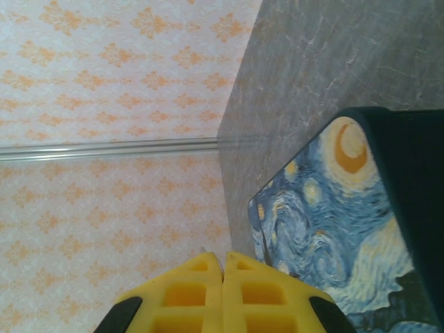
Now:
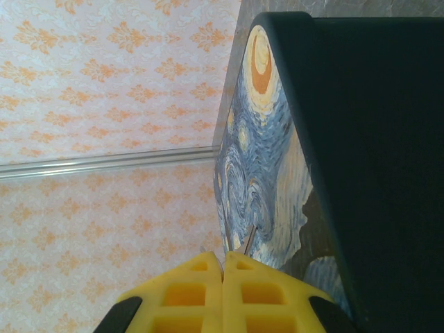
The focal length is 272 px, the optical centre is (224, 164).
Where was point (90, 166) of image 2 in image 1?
[95, 152]
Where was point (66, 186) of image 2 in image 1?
[70, 171]
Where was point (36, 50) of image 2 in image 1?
[58, 31]
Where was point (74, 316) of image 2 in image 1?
[76, 298]
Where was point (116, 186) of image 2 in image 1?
[120, 173]
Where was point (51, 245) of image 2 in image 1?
[54, 228]
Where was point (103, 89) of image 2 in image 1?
[118, 74]
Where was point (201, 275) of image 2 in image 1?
on the gripper
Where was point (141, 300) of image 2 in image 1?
on the gripper
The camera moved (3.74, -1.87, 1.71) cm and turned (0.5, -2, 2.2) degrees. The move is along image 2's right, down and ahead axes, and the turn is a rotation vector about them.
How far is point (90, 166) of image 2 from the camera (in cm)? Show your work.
Match in image 1: (95, 152)
Lens distortion: small
Without the rotation = (95, 152) rotated by (-0.5, 2, -2.2) degrees = (106, 159)
Shift in x = 106 - 90 = 16 px
Pixels from centre = 106 - 224 = -118 px
Depth = (focal length * move right - pixels from centre * move ahead) / shift = (272 * 3.74 - (-118) * 1.71) / 16 = (1017.28 - (-201.78)) / 16 = 1219.06 / 16 = 76.2 cm
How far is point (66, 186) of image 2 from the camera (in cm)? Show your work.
Match in image 1: (70, 171)
Lens distortion: small
Without the rotation = (70, 171) rotated by (-0.5, 2, -2.2) degrees = (83, 179)
Shift in x = 83 - 66 = 17 px
Pixels from centre = 83 - 224 = -141 px
Depth = (focal length * move right - pixels from centre * move ahead) / shift = (272 * 3.74 - (-141) * 1.71) / 17 = (1017.28 - (-241.11)) / 17 = 1258.39 / 17 = 74.0 cm
